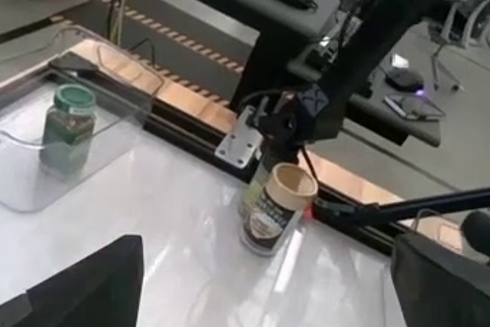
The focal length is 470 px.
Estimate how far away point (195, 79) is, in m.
2.81
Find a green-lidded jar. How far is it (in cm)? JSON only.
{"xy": [72, 112], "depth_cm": 51.8}
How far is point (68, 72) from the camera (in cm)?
72.7
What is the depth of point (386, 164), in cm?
261.6
